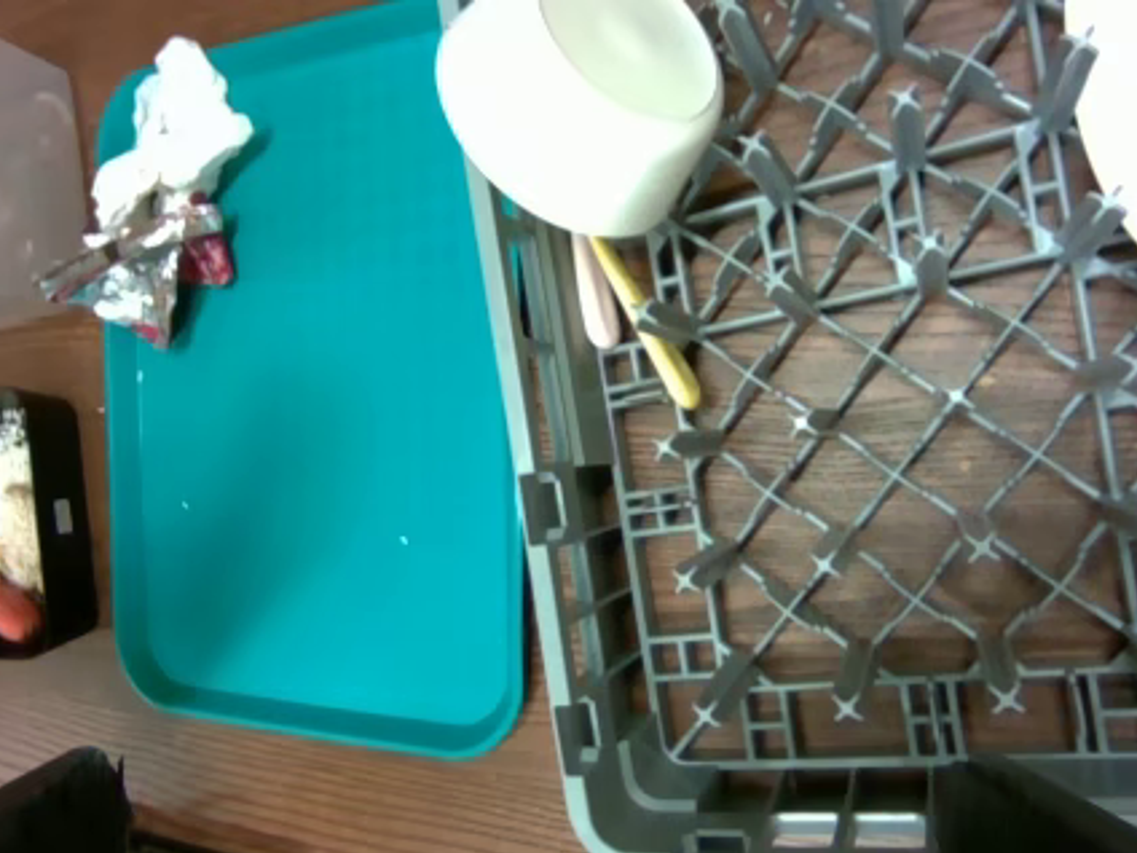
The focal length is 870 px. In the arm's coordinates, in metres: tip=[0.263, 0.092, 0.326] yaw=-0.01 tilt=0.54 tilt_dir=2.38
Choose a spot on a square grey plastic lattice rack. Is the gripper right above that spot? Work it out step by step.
Square grey plastic lattice rack: pixel (846, 559)
Spot straight below the gripper: (822, 513)
Gap right in the image ≈ 0.010 m
Gap up in the image ≈ -0.020 m
Image right, in the arm's axes = (cos(yaw), sin(yaw)) = (cos(-0.01), sin(-0.01)) = (1.000, -0.010)
Image up, in the arm's axes = (-sin(yaw), cos(yaw)) = (0.010, 1.000)
Move = gap right × image right + gap up × image up = 0.010 × (1.000, -0.010) + (-0.020) × (0.010, 1.000) = (0.010, -0.020) m
Goal = tip + move = (0.263, 0.092) + (0.010, -0.020) = (0.273, 0.072) m
Length of the move = √(0.010² + (-0.020)²) = 0.022 m
Lined up (within 0.02 m)? 0.022 ≥ 0.02, so no
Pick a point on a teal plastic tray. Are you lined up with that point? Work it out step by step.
Teal plastic tray: pixel (315, 532)
Spot straight below the gripper: (822, 513)
Gap right in the image ≈ -0.291 m
Gap up in the image ≈ -0.028 m
Image right, in the arm's axes = (cos(yaw), sin(yaw)) = (cos(-0.01), sin(-0.01)) = (1.000, -0.010)
Image up, in the arm's axes = (-sin(yaw), cos(yaw)) = (0.010, 1.000)
Move = gap right × image right + gap up × image up = -0.291 × (1.000, -0.010) + (-0.028) × (0.010, 1.000) = (-0.291, -0.025) m
Goal = tip + move = (0.263, 0.092) + (-0.291, -0.025) = (-0.028, 0.067) m
Length of the move = √((-0.291)² + (-0.025)²) = 0.292 m
Lined up (within 0.02 m)? 0.292 ≥ 0.02, so no
